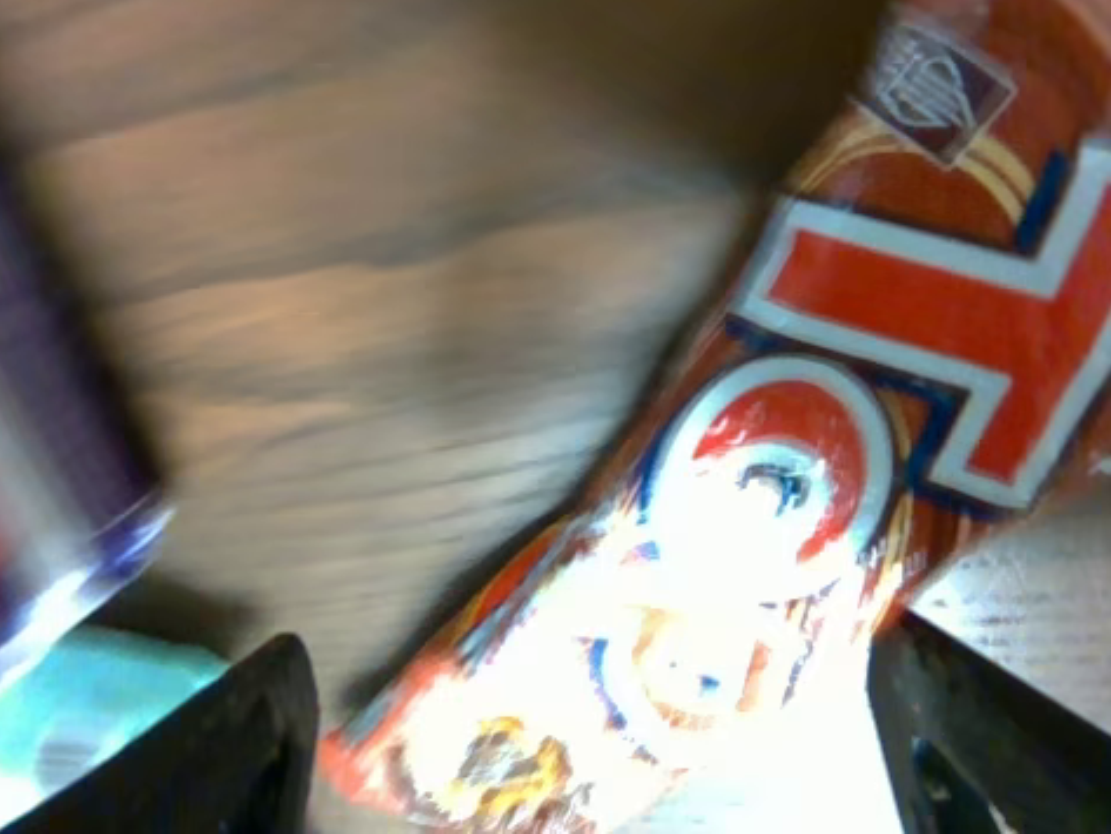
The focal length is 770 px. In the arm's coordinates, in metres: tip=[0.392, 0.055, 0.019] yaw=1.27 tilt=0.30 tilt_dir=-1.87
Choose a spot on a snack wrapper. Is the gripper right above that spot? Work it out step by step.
Snack wrapper: pixel (1032, 278)
Going straight down, the gripper lands at: (596, 619)
Offset right in the image ≈ 0.044 m
Offset up in the image ≈ 0.051 m
Image right, in the arm's axes = (cos(yaw), sin(yaw)) = (cos(1.27), sin(1.27)) = (0.296, 0.955)
Image up, in the arm's axes = (-sin(yaw), cos(yaw)) = (-0.955, 0.296)
Move = offset right · image right + offset up · image up = 0.044 · (0.296, 0.955) + 0.051 · (-0.955, 0.296) = (-0.036, 0.057) m
Target = tip + move = (0.392, 0.055) + (-0.036, 0.057) = (0.356, 0.112) m
Length of the move = √((-0.036)² + 0.057²) = 0.067 m
Lined up (within 0.02 m)? 0.067 ≥ 0.02, so no
